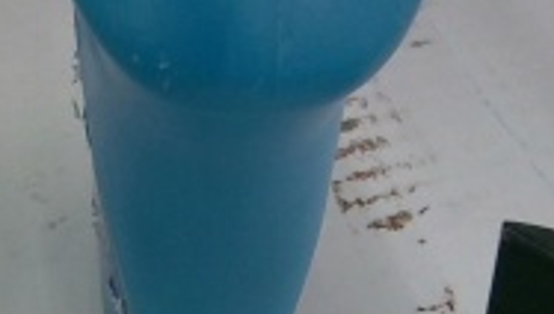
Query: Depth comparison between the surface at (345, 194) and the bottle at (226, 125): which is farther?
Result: The surface at (345, 194)
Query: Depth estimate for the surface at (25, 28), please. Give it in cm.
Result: 27.8 cm
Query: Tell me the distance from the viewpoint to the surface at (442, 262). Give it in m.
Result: 0.234 m
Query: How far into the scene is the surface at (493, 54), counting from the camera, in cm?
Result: 30.3 cm
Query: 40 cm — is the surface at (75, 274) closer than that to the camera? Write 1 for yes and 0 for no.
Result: 1
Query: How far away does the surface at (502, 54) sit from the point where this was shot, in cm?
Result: 30.4 cm
